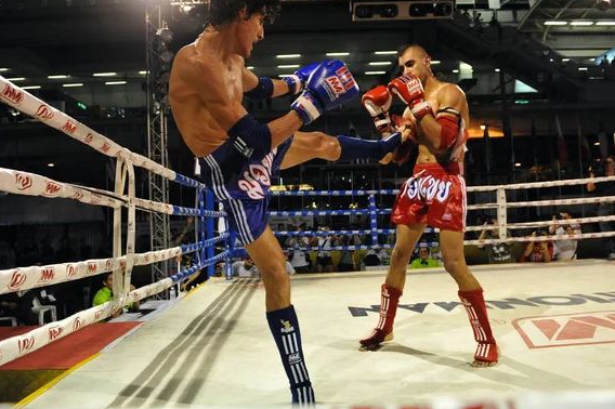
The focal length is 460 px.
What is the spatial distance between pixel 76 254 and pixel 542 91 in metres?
13.9

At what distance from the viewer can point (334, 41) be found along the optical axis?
47.1 ft

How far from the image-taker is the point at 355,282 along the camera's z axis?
485 centimetres

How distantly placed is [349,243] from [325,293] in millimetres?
4980

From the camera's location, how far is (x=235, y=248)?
551 centimetres

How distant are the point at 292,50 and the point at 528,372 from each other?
1402 centimetres

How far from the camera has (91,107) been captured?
1415 centimetres

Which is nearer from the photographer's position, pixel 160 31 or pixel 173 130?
pixel 160 31

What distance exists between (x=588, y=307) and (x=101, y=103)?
1649 cm

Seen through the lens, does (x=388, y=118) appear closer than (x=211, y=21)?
No

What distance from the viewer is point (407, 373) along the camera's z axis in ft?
6.47

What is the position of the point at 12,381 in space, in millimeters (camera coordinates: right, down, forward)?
(-1476, 886, 2299)

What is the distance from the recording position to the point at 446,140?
2139 millimetres

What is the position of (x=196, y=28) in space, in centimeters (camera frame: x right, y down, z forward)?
(-304, -482, 1267)

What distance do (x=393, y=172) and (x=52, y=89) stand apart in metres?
11.4

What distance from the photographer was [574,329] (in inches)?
99.7

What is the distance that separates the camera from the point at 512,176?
12.0 meters

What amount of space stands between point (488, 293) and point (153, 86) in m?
5.68

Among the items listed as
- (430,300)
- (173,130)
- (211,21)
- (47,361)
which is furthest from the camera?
(173,130)

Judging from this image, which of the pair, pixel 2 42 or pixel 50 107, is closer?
pixel 50 107

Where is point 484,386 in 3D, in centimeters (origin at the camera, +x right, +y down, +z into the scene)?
(69, 71, 180)

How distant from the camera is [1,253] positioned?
9696mm

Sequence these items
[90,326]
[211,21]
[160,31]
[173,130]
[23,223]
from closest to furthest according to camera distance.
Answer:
[211,21] → [90,326] → [160,31] → [23,223] → [173,130]
